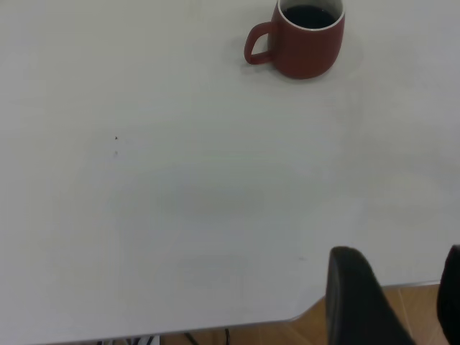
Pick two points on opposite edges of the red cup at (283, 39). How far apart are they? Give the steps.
Actual span ~ 11.5 cm
Endpoints: (247, 39), (341, 39)
Apparent span = 341 - 247 = 94 px
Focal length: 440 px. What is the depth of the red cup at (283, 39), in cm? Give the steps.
Distance from the camera = focal length * actual span / apparent span = 440 * 11.5 / 94 = 53.8 cm
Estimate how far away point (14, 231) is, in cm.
50.6
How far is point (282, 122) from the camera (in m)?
0.565
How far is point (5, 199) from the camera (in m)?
0.524
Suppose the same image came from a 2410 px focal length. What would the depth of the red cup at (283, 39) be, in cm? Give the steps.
Distance from the camera = focal length * actual span / apparent span = 2410 * 11.5 / 94 = 294.8 cm
